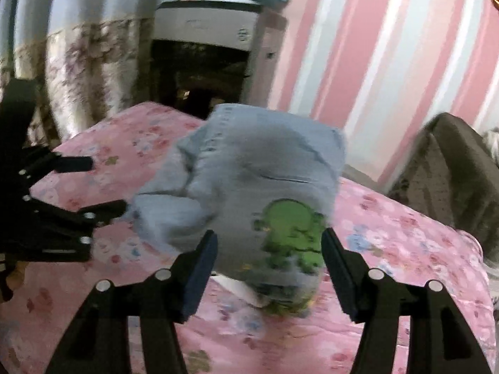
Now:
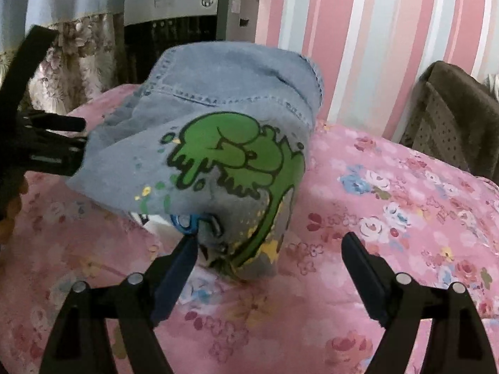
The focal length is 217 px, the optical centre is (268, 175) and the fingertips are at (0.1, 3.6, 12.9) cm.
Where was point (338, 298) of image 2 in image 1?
[339, 328]
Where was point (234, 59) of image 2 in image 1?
[281, 131]
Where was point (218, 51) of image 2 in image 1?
[269, 120]
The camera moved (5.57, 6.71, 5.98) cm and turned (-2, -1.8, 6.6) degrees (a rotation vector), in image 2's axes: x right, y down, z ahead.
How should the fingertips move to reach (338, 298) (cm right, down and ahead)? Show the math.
In image 1: (339, 328)
Lens distortion: too large to triangulate
Depth by eye ≈ 14.1 cm
Right of the camera ≈ 5.4 cm
Down from the camera ≈ 9.5 cm
From the fingertips = (right, down, depth) - fingertips = (5.4, 9.5, 14.1) - (0.1, 3.6, 12.9) = (5.3, 5.9, 1.2) cm
Would closing now pinch that exact spot? no
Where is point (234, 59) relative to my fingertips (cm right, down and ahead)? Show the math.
In image 1: (281, 131)
Lens distortion: too large to triangulate
Depth by eye ≈ 22.3 cm
Right of the camera ≈ -3.9 cm
Down from the camera ≈ -13.4 cm
From the fingertips = (right, down, depth) - fingertips = (-3.9, -13.4, 22.3) - (0.1, 3.6, 12.9) = (-4.0, -17.0, 9.4) cm
Would closing now pinch that exact spot? no
